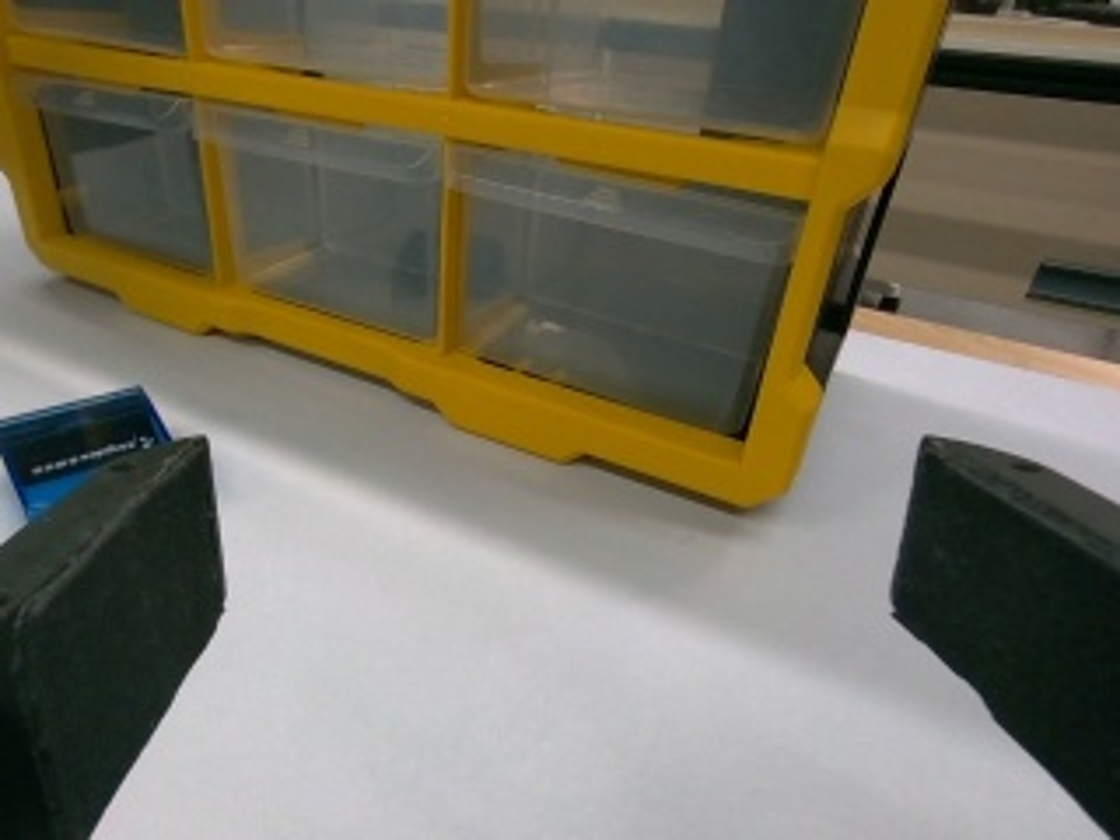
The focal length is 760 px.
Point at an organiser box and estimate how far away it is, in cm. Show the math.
Location: (631, 267)
Edges: (470, 257), (771, 321)
Size in the image = √((771 - 470)² + (321 - 257)²) = 308 px
Physical size ≈ 10.9 cm
Distance = focal length × physical size / size in the image = 760 × 10.9 / 308 = 26.9 cm
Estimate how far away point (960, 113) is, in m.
1.19
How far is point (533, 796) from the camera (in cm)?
16.9
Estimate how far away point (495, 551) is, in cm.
24.0
